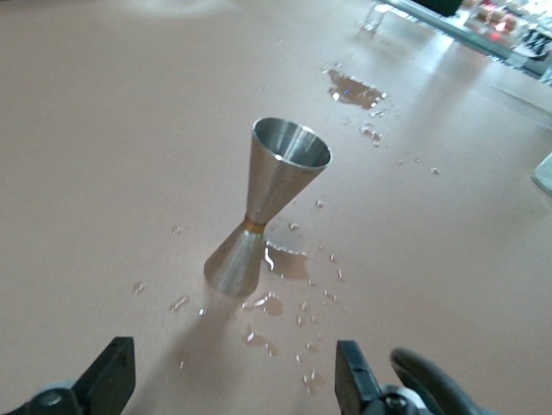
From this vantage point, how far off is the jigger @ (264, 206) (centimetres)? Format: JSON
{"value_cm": 23.4}

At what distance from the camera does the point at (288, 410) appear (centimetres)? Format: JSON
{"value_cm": 22.9}

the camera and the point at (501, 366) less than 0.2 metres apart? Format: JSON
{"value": false}

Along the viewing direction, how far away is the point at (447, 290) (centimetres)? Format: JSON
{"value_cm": 37.1}

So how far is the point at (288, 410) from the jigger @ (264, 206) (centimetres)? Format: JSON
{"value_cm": 12.0}

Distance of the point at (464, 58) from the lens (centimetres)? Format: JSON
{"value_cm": 137.1}

